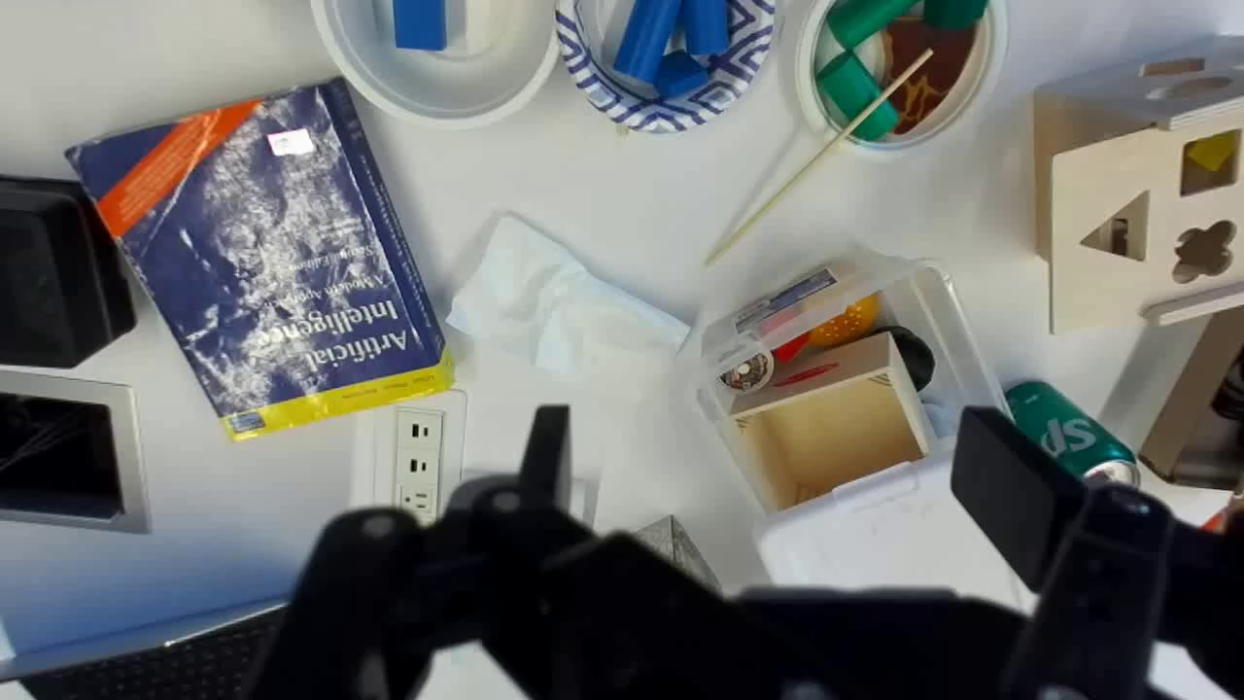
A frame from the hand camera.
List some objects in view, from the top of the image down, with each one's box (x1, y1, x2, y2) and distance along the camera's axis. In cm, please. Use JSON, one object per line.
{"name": "patterned paper bowl", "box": [555, 0, 777, 133], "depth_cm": 47.6}
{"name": "white plastic bowl", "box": [311, 0, 558, 129], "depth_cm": 50.4}
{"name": "white plastic bowl", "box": [795, 0, 1008, 157], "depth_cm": 52.3}
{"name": "wooden shape sorter box", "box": [1034, 37, 1244, 333], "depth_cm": 45.0}
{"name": "blue block", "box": [653, 51, 708, 96], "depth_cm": 49.1}
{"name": "green cylinder block", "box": [816, 52, 900, 141], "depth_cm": 50.8}
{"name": "blue textbook", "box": [66, 79, 453, 440], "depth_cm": 52.2}
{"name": "white tissue", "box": [447, 216, 689, 398], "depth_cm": 59.5}
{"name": "clear plastic box", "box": [683, 244, 1009, 512], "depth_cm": 52.6}
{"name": "small wooden box", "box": [1139, 307, 1244, 489], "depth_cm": 66.5}
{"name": "small wooden box", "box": [731, 334, 933, 509], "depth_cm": 62.0}
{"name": "green soda can", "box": [1006, 381, 1140, 486], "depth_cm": 57.4}
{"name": "laptop", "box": [0, 600, 286, 700], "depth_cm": 69.9}

